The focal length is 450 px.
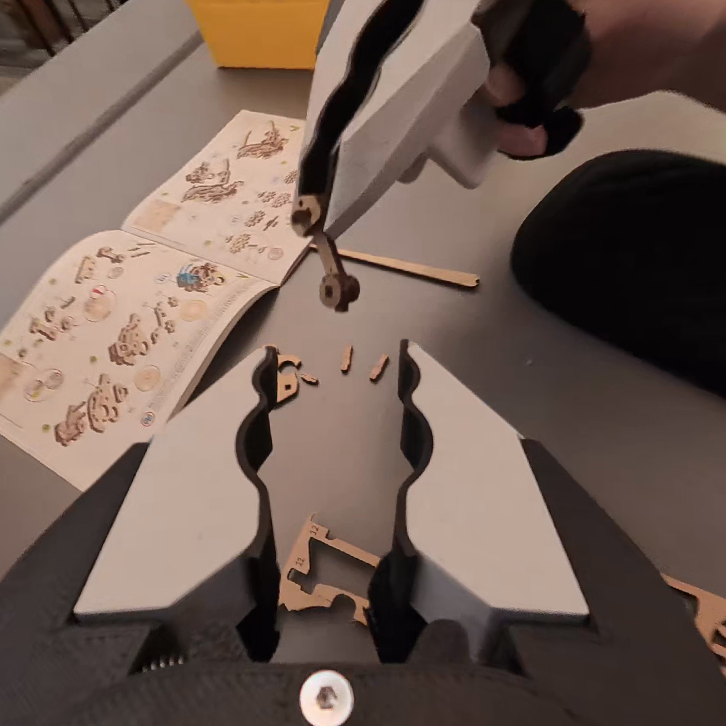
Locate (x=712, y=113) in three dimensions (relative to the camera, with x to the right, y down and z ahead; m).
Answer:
(0.223, -0.159, 0.311)

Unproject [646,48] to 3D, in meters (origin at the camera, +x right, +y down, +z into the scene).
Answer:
(0.110, -0.123, 0.190)

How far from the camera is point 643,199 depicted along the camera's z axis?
24.7 cm

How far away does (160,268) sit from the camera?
270 mm

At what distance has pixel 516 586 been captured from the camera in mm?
65

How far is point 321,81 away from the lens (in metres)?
0.155

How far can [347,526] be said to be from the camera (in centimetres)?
18.9

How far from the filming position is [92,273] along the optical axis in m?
0.273

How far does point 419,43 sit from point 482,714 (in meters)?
0.151

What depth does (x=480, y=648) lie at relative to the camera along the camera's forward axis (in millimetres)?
64

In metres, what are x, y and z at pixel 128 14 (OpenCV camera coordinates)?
(-0.278, -0.407, 0.538)

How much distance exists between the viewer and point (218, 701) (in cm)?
4.7

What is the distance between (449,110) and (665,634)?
0.132 metres

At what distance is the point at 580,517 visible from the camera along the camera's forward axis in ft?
0.252
